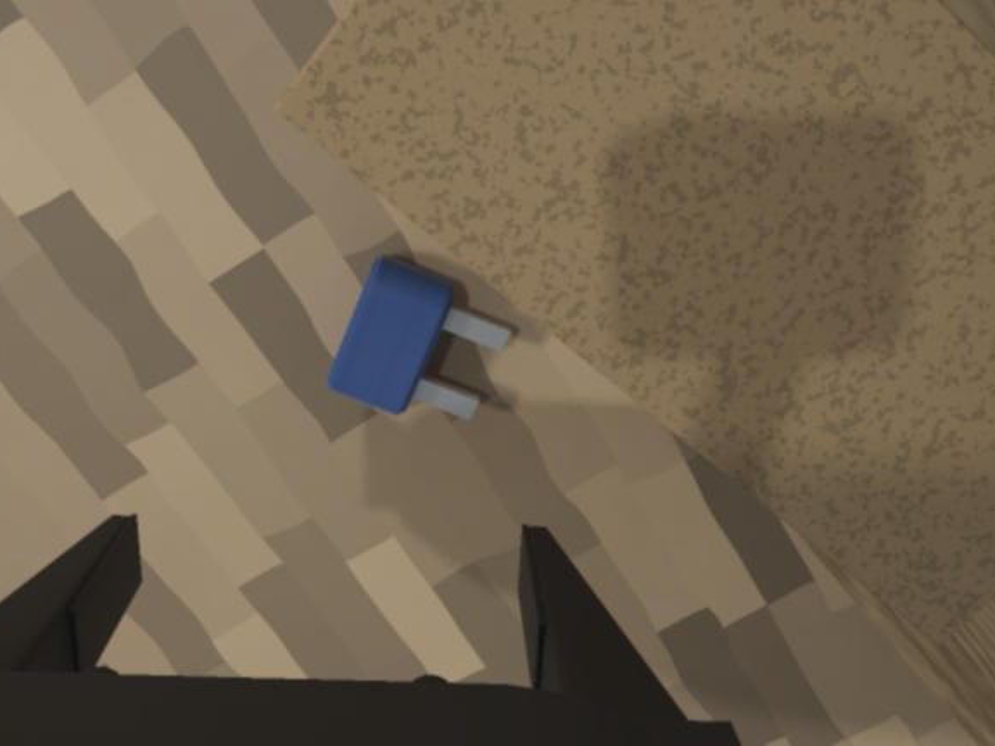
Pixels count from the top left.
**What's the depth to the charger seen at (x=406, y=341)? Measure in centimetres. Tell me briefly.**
About 23.8 cm.

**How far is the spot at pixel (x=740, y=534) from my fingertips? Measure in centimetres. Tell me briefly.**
16.9 cm, roughly.

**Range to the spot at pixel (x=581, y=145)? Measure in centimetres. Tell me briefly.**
I'd estimate 14.4 cm.

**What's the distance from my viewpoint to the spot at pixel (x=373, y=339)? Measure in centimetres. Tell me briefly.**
That's 23.8 cm.

